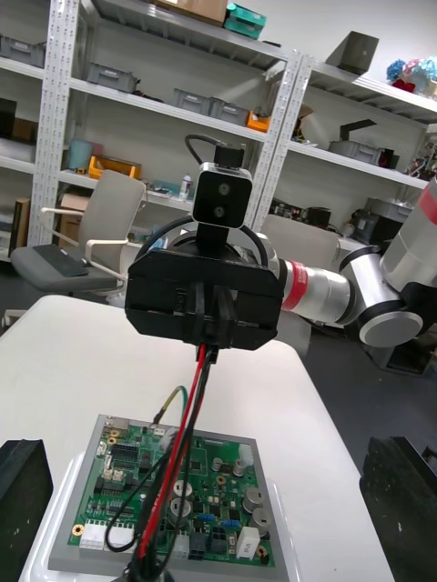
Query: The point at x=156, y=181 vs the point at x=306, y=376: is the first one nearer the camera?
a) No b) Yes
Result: a
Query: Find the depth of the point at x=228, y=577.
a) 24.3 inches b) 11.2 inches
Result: b
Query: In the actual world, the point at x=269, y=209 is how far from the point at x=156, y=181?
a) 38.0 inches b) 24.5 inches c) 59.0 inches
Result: a
